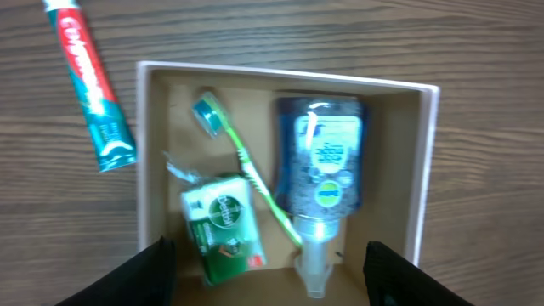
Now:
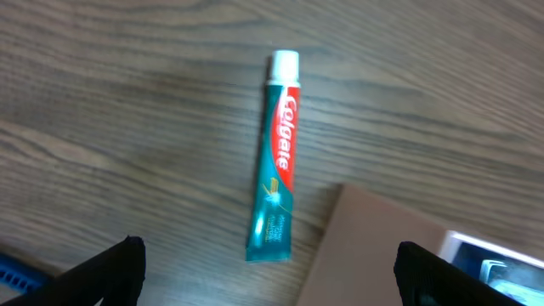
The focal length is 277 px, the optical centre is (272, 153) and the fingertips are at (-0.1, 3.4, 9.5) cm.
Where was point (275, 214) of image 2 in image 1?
[107, 124]
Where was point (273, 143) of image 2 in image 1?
[71, 62]
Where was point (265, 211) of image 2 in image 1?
[94, 123]
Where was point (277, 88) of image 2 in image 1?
[53, 13]
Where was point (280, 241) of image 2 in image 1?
[124, 147]
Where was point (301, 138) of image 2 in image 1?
[110, 56]
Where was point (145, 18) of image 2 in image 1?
out of view
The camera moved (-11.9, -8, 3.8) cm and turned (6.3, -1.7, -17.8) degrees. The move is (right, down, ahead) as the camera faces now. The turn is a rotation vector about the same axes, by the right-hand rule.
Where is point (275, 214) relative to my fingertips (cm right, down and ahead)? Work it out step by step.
Match in image 1: (107, 124)
Lens distortion: small
Without the rotation = (107, 124) rotated by (-6.3, 1.7, 17.8) degrees = (132, 108)
Disparity in x = 132 − 275 = -143 px
Pixels from centre = 132 − 272 = -140 px
Depth = (focal length × move right − pixels from centre × move ahead) ÷ disparity = (277 × (-11.9) − (-140) × 3.8) ÷ (-143) = (-3296.3 − (-532)) ÷ (-143) = -2764.3 ÷ (-143) = 19.3 cm
Right of the camera = (x − centre x) × depth ÷ focal length = (275 − 272) × 19.3 ÷ 277 = 0.2 cm
Down from the camera = (y − centre y) × depth ÷ focal length = (214 − 153) × 19.3 ÷ 277 = 4.3 cm
From the fingertips = (right, down, depth) − fingertips = (0.2, 4.3, 19.3) − (-0.1, 3.4, 9.5) = (0.3, 0.9, 9.8) cm
Between the fingers? no
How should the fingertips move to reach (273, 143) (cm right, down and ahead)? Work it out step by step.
Match in image 1: (71, 62)
Lens distortion: small
Without the rotation = (71, 62) rotated by (-6.3, 1.7, 17.8) degrees = (121, 44)
Disparity in x = 121 − 273 = -152 px
Pixels from centre = 121 − 272 = -151 px
Depth = (focal length × move right − pixels from centre × move ahead) ÷ disparity = (277 × (-11.9) − (-151) × 3.8) ÷ (-152) = (-3296.3 − (-573.8)) ÷ (-152) = -2722.5 ÷ (-152) = 17.9 cm
Right of the camera = (x − centre x) × depth ÷ focal length = (273 − 272) × 17.9 ÷ 277 = 0.1 cm
Down from the camera = (y − centre y) × depth ÷ focal length = (143 − 153) × 17.9 ÷ 277 = -0.6 cm
From the fingertips = (right, down, depth) − fingertips = (0.1, -0.6, 17.9) − (-0.1, 3.4, 9.5) = (0.2, -4.0, 8.4) cm
Between the fingers? no
